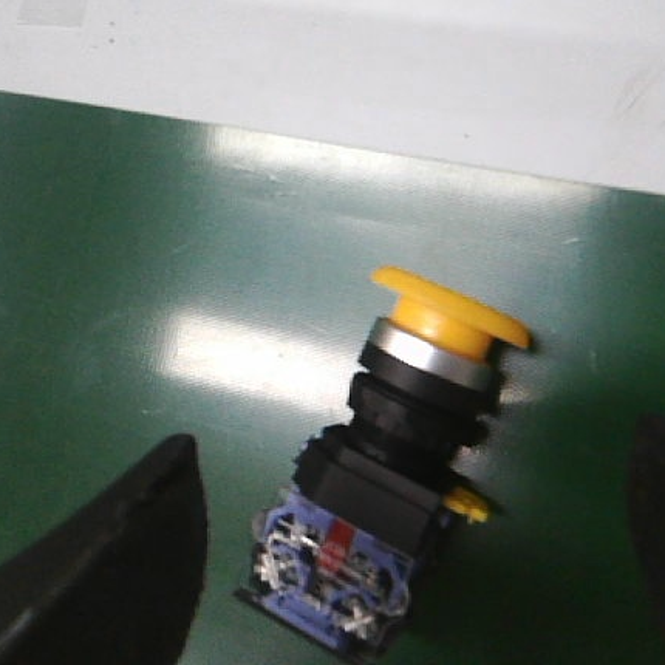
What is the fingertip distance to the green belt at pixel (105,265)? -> 131 mm, roughly.
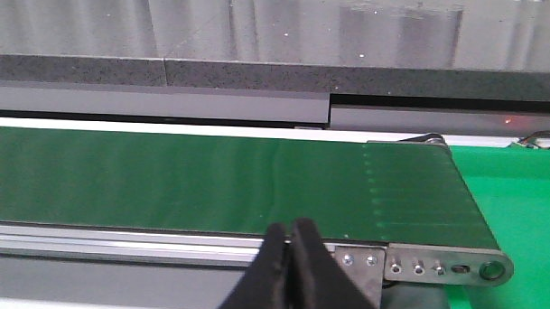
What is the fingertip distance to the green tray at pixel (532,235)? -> 369 mm, roughly.
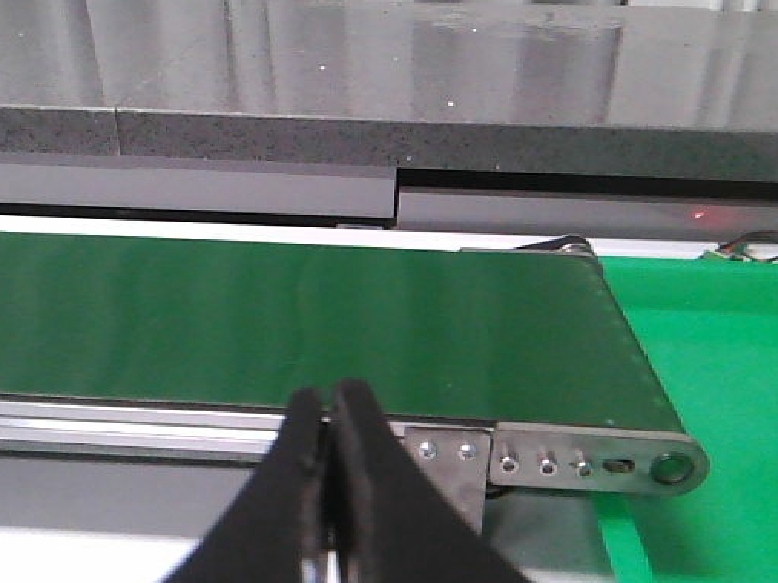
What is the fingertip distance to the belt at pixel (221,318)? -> 249 mm, roughly.
